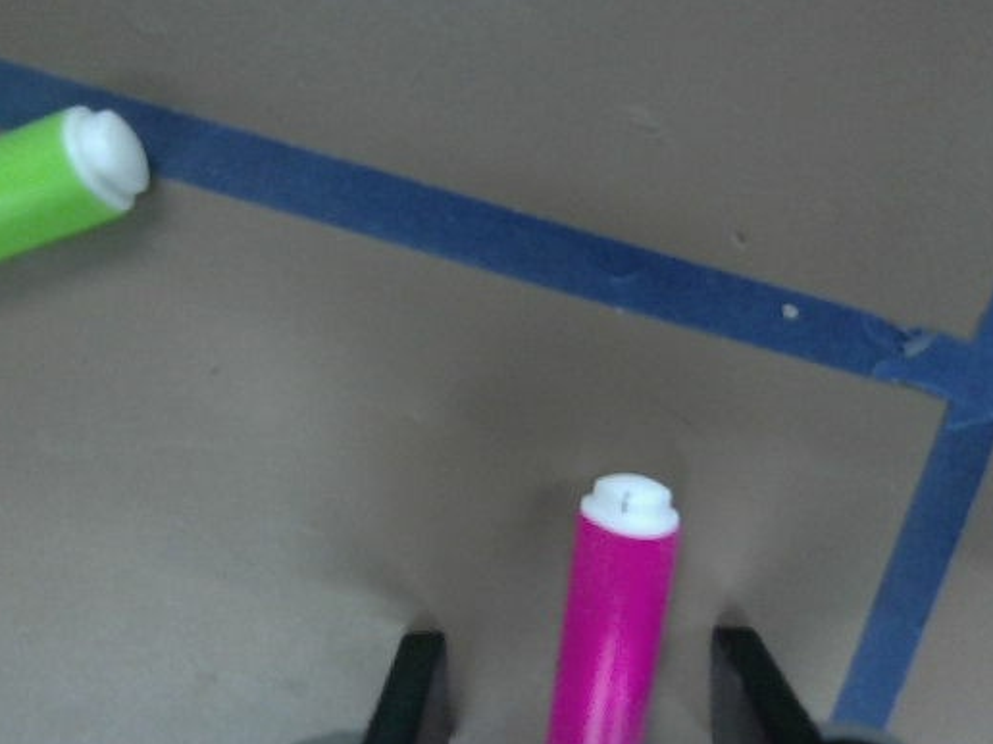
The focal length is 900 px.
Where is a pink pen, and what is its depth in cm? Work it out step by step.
Location: (628, 518)
Endpoints: (562, 645), (655, 659)
Span in pixels = √((655 − 562)² + (659 − 645)²) = 94 px
Physical span ≈ 1.4 cm
Distance = focal length × physical span ÷ span in pixels = 900 × 1.4 ÷ 94 = 13.4 cm
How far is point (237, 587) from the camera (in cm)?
14.5
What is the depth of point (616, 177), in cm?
13.5
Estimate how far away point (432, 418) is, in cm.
14.1
